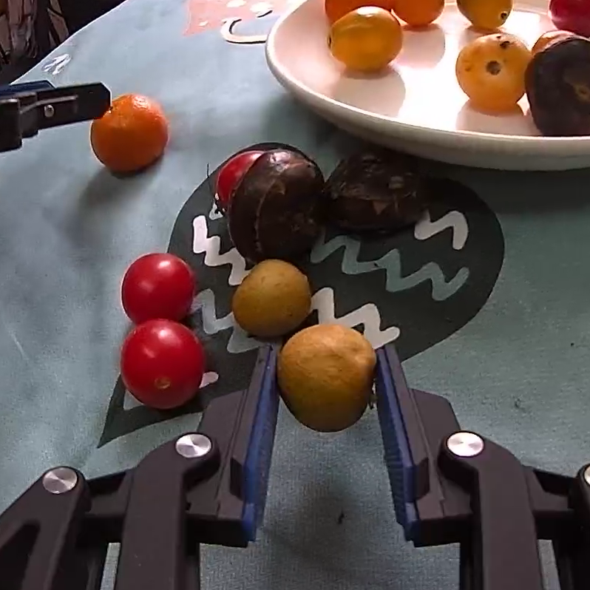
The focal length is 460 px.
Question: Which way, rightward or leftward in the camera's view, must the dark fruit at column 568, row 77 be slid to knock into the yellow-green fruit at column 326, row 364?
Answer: leftward

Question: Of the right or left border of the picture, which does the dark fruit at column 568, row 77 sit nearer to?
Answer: right

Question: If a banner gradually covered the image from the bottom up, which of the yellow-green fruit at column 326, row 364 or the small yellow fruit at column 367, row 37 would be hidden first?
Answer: the yellow-green fruit

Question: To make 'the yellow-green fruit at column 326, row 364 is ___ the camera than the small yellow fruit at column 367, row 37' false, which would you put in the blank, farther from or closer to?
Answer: farther from

